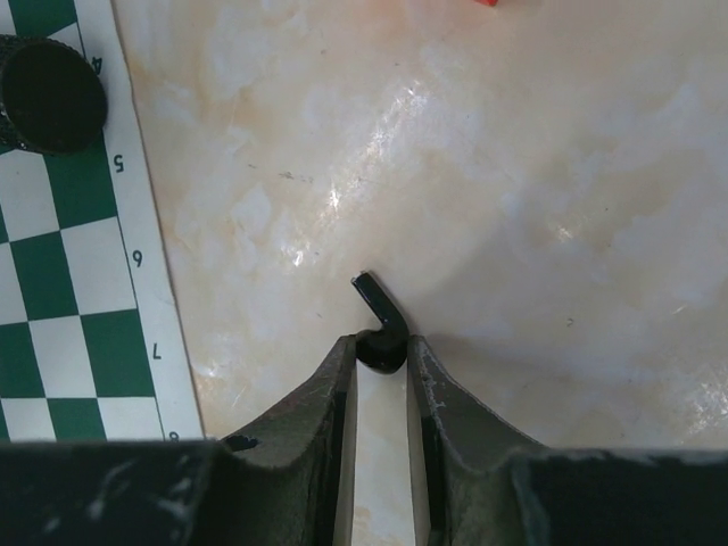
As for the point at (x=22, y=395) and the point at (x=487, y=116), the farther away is the point at (x=22, y=395).
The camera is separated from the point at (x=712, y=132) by 0.11 m.
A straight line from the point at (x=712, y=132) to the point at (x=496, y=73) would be 0.05 m long.
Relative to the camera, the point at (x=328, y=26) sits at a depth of 0.15 m.
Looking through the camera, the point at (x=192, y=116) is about 0.18 m away.
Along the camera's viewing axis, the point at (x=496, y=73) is 0.13 m out.
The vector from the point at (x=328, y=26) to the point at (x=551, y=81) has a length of 0.07 m.
